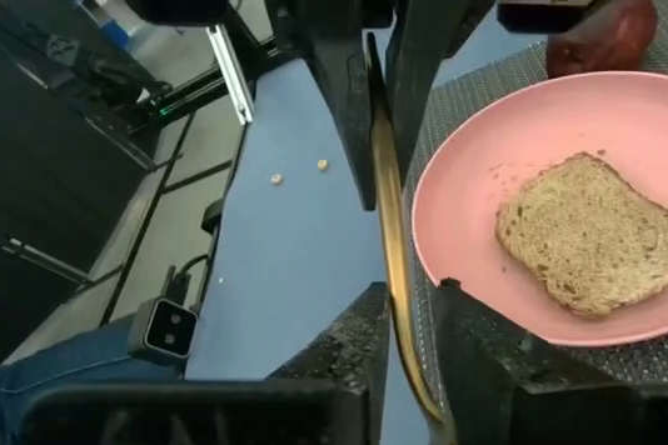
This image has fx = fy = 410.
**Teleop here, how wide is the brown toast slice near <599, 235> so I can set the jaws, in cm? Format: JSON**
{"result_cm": 9.9}

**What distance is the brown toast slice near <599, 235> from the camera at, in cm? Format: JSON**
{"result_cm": 22.9}

